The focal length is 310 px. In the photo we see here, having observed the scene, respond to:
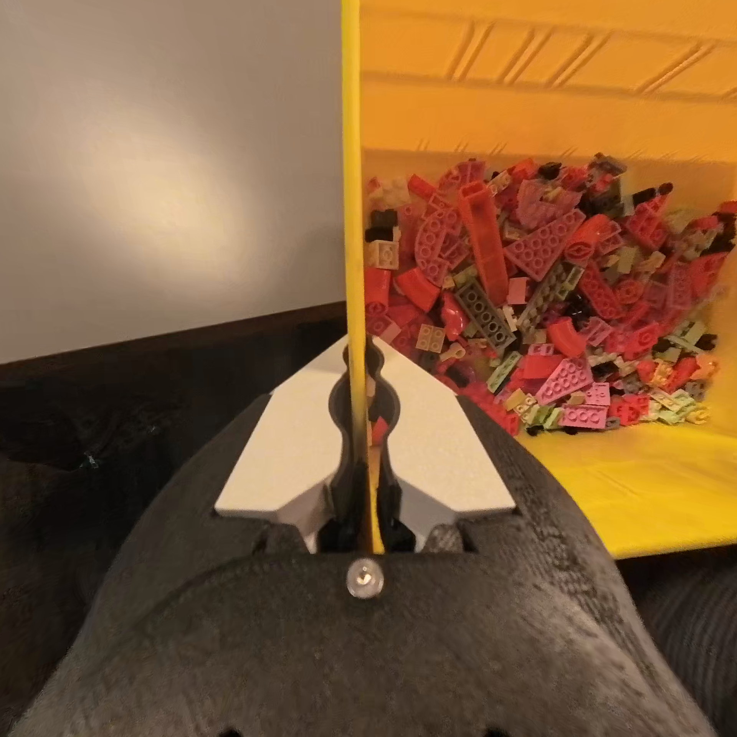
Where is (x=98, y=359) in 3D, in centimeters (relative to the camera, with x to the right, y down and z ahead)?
(-17.4, -0.6, 19.9)

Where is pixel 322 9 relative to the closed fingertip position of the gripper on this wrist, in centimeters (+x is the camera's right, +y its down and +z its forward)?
(-3.3, -24.2, 7.0)

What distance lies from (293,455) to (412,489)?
1.17 inches

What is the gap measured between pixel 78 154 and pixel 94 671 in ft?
0.909

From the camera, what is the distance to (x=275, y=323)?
0.692ft

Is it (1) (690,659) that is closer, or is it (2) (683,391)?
(1) (690,659)

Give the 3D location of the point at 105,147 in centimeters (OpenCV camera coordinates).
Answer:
(-16.9, -14.2, 19.8)

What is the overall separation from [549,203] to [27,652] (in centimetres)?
132.8

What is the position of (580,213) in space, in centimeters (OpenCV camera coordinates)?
(13.1, -9.6, 19.1)

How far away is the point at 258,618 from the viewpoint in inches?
1.80

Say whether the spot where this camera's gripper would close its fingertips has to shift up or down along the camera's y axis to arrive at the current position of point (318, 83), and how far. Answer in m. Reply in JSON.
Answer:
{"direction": "up", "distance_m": 0.183}

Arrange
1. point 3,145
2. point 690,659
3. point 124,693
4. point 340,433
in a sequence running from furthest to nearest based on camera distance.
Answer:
point 3,145 → point 690,659 → point 340,433 → point 124,693

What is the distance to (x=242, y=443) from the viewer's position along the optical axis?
0.259 ft

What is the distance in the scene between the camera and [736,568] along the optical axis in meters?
0.161

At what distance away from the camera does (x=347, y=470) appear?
0.241ft

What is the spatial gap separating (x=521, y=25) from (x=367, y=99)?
0.221 ft

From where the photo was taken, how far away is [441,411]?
9.0 centimetres

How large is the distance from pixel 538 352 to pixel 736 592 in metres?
0.151

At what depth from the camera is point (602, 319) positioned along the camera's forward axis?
8.26 inches

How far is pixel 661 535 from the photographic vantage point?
0.137 m

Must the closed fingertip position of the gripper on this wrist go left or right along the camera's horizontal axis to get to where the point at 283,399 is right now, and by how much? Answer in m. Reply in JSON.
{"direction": "left", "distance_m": 0.026}

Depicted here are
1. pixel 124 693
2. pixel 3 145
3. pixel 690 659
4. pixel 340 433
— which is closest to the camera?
pixel 124 693

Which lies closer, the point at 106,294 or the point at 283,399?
the point at 283,399

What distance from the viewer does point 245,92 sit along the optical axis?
21.0cm

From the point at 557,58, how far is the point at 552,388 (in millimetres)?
175

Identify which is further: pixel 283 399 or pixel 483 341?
pixel 483 341

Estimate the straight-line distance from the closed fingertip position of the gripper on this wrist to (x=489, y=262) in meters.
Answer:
0.096
